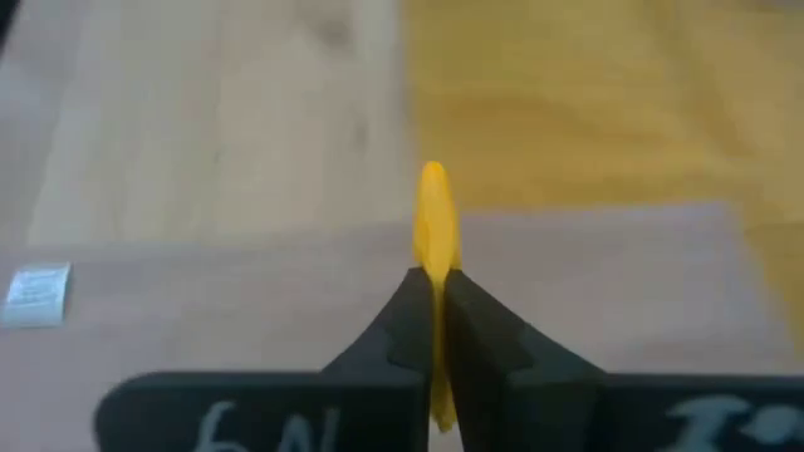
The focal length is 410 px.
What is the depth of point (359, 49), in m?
0.283
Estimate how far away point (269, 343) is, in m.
0.198
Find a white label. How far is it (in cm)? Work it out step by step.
Pixel: (35, 288)
Opposite edges: (35, 264), (35, 327)
Apparent span = 327 - 264 = 63 px
Actual span ≈ 3.2 cm
Depth = focal length * actual span / apparent span = 410 * 3.2 / 63 = 20.8 cm
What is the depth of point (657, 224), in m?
0.245
